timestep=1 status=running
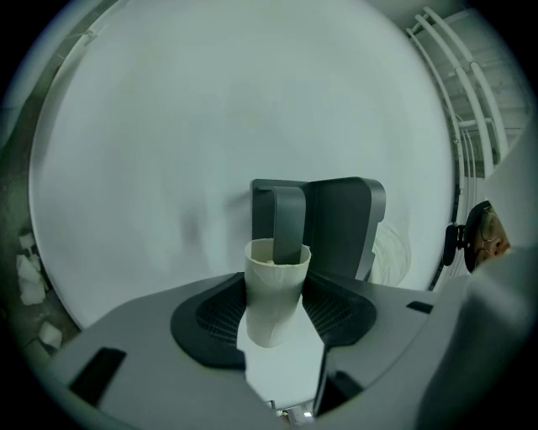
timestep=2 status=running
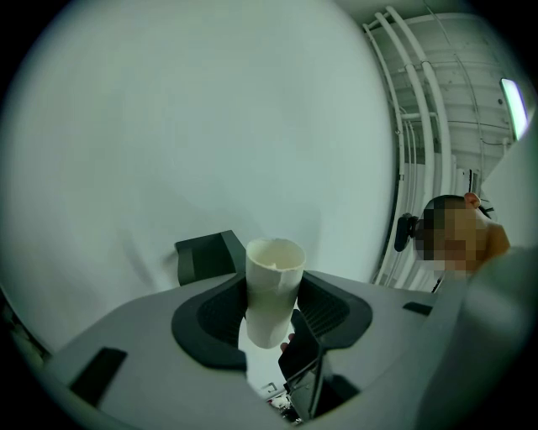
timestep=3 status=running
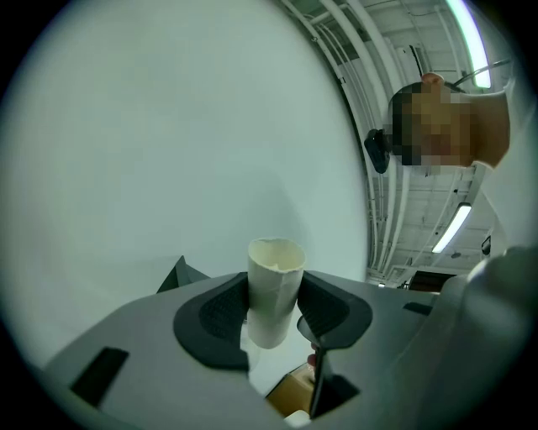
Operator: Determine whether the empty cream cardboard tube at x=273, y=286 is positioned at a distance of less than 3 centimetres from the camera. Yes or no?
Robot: No
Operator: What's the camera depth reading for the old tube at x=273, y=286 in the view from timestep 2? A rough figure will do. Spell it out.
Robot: Seven centimetres
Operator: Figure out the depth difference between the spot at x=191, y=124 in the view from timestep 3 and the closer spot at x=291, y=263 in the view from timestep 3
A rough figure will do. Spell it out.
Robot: Seven centimetres
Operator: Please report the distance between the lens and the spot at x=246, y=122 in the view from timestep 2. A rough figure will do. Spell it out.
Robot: Nineteen centimetres
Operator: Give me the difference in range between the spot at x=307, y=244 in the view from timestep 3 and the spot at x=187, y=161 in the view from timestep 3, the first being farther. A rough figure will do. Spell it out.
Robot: Twenty-five centimetres
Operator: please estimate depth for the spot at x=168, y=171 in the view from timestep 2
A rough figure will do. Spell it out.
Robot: Fifteen centimetres
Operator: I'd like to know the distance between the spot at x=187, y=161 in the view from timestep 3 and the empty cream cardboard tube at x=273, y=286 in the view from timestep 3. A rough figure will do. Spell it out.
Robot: Twenty-one centimetres
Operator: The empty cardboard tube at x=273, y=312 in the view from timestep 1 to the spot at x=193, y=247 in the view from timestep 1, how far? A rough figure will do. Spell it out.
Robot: Twelve centimetres
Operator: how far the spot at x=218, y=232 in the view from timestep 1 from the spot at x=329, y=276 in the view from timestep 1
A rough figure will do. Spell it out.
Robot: Thirteen centimetres
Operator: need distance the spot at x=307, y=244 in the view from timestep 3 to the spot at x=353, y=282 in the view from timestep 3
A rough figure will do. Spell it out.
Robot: Thirty-eight centimetres
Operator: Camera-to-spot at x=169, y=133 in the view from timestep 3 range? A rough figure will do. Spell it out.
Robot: Fifteen centimetres
